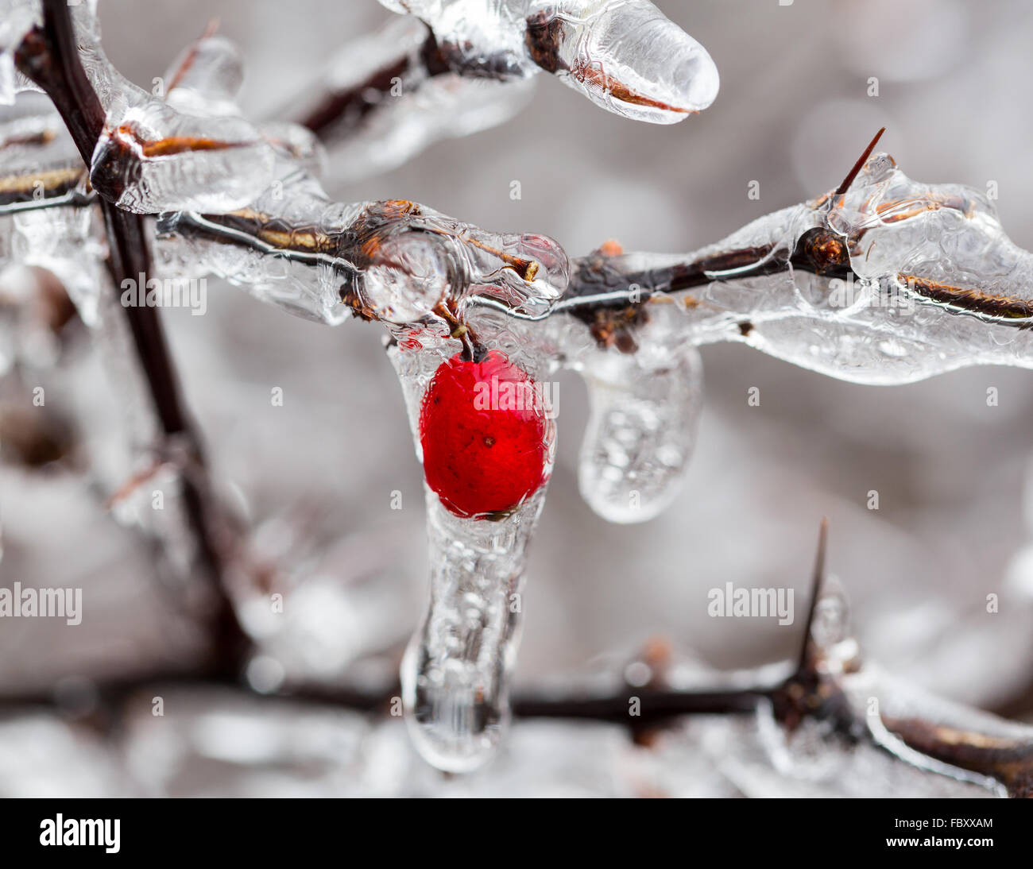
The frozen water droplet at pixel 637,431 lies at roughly 81 millimetres from the camera.
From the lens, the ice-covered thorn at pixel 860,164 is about 70 millimetres away.
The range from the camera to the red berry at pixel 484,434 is 68 millimetres.
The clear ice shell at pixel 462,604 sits 76 millimetres from the camera.
